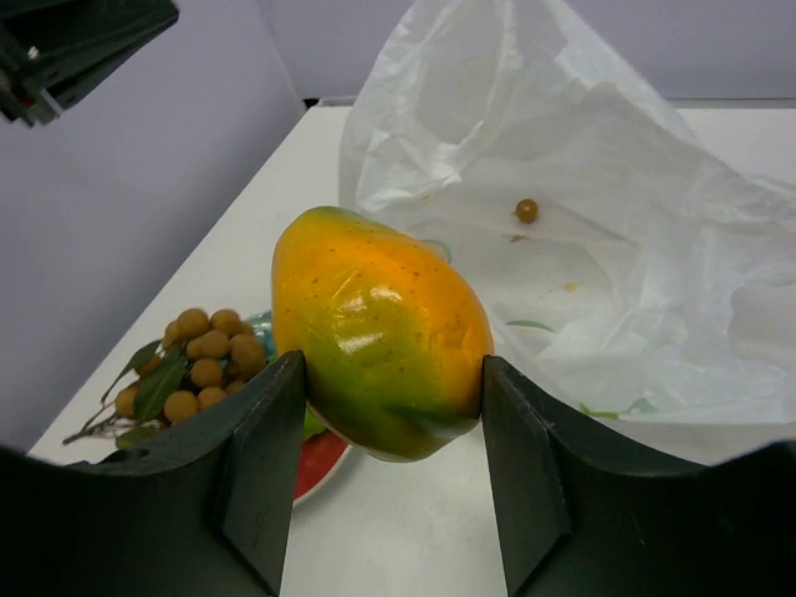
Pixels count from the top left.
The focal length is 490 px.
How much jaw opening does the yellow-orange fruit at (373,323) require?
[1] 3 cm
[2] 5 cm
2
